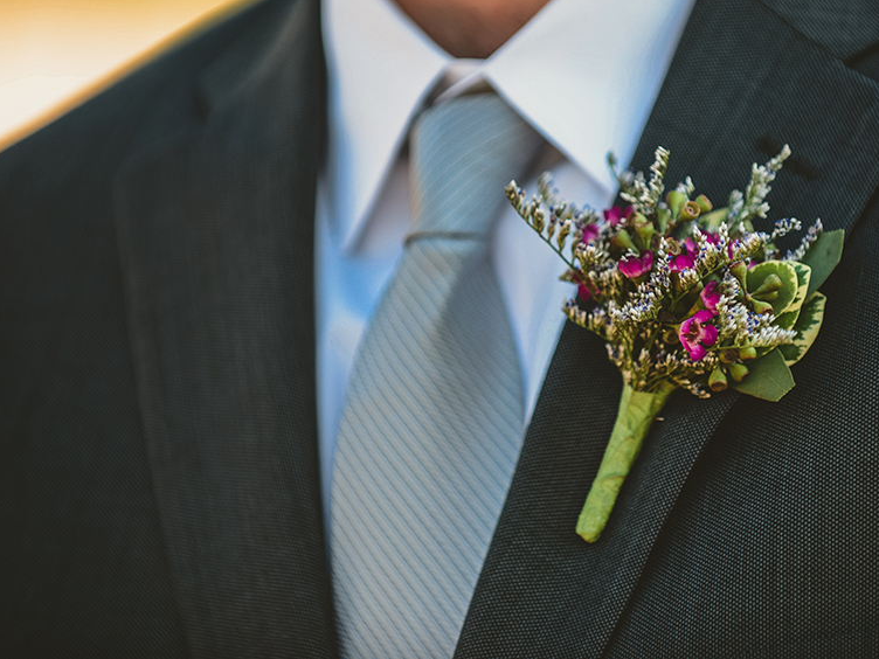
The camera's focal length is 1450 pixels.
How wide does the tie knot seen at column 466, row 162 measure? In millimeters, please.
Approximately 37mm
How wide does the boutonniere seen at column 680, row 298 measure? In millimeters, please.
Approximately 96mm
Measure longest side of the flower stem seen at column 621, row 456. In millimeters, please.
Approximately 51mm
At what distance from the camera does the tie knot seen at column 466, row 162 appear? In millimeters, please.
Approximately 485mm
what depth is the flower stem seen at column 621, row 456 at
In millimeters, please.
Approximately 422mm
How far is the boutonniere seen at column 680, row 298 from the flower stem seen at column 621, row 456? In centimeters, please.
Approximately 5.1cm
